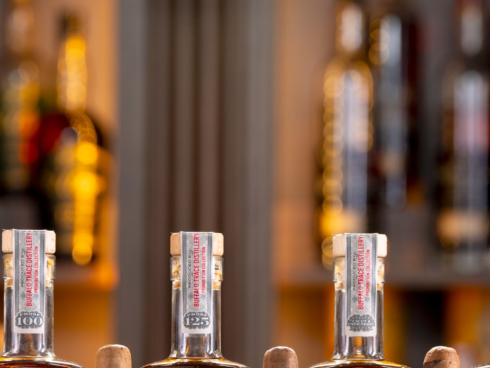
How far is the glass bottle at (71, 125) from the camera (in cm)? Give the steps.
Opposite edges: (74, 14), (74, 262)
Actual span ≈ 28.4 cm
Apparent span = 262 - 14 = 248 px
Focal length ≈ 3020 px
Depth = focal length · actual span / apparent span = 3020 · 28.4 / 248 = 345.8 cm
